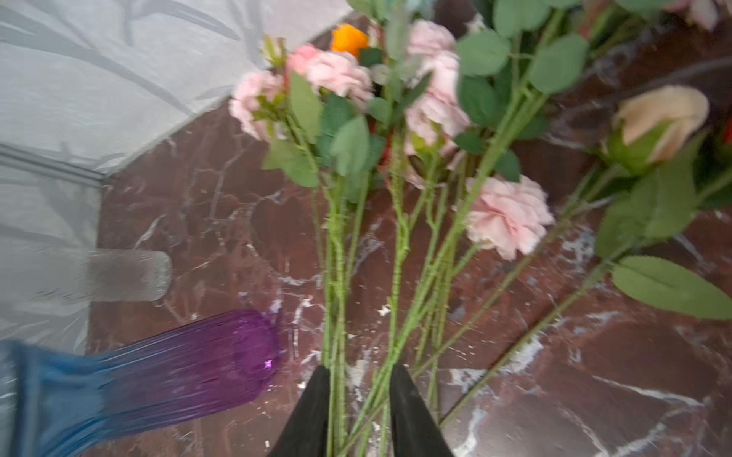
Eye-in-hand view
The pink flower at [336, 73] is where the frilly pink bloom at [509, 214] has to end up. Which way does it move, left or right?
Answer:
Left
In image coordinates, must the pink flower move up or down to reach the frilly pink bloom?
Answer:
Down
